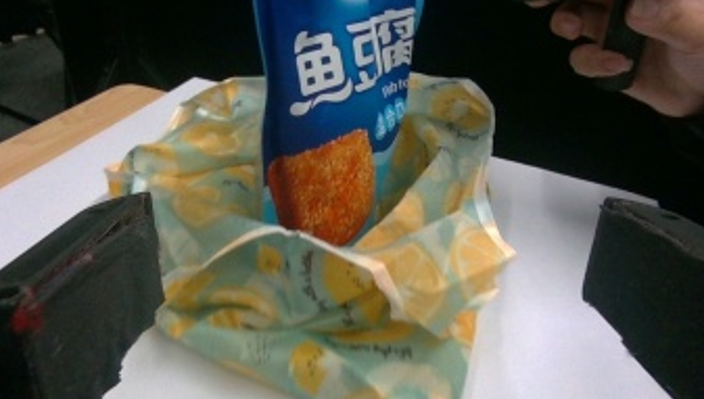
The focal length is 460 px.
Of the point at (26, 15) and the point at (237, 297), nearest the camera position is the point at (237, 297).
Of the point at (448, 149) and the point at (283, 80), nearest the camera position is the point at (283, 80).
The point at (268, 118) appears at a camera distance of 8.4 inches.
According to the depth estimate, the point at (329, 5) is 8.6 inches from the camera.
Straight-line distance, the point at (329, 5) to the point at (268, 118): 2.5 inches.
